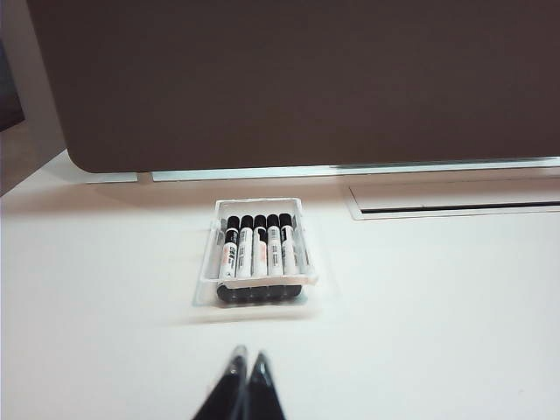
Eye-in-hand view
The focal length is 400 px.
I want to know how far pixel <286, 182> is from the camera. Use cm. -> About 62.2 cm.
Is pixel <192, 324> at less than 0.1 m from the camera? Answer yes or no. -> no
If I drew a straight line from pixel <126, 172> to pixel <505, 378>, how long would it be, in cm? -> Just about 55.9 cm.
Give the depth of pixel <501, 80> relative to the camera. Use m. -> It's roughly 0.565 m from the lens.
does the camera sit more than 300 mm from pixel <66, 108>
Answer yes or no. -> yes
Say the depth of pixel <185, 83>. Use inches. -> About 21.4 in.
